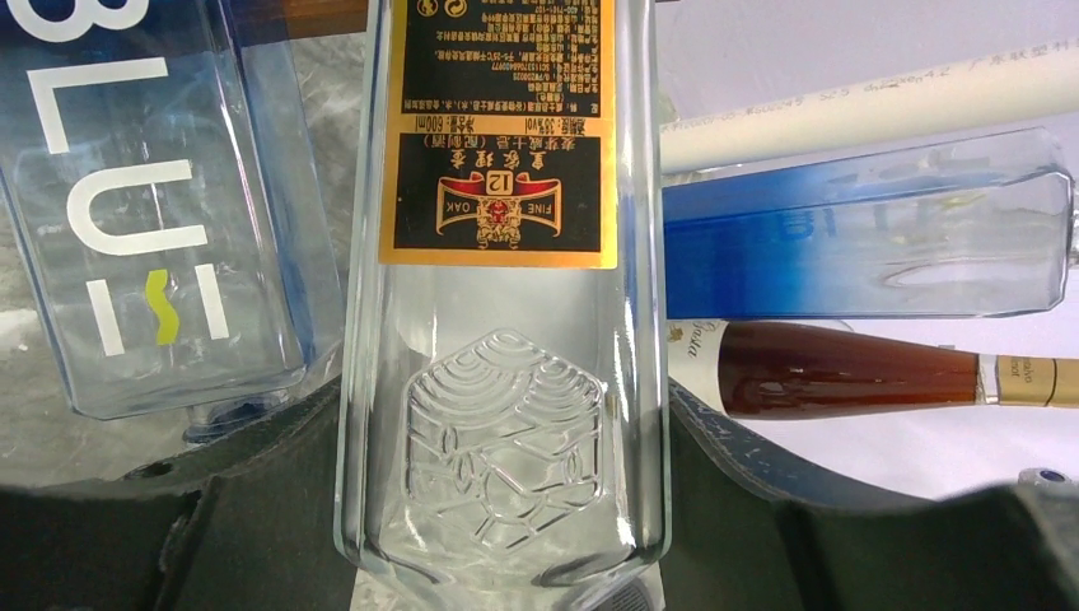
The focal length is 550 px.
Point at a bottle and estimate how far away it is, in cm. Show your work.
Location: (504, 514)
Edge pixels: (349, 305), (661, 305)
Size in pixels = 661 − 349 = 312 px
Physical size ≈ 6.0 cm
Depth = focal length × physical size ÷ size in pixels = 550 × 6.0 ÷ 312 = 10.6 cm
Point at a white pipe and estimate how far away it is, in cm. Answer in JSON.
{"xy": [1017, 85], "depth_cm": 18.8}
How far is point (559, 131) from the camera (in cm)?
10.6
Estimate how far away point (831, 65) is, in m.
0.507
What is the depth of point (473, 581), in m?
0.100
